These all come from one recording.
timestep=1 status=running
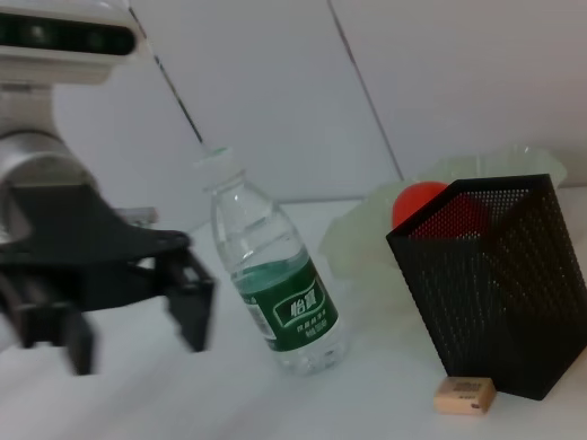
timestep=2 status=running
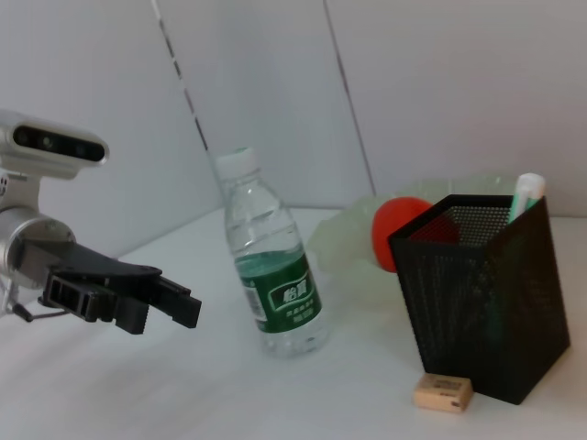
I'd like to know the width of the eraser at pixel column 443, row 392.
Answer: roughly 2.3 centimeters
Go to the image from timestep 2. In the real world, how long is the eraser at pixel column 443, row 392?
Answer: roughly 3.6 centimeters
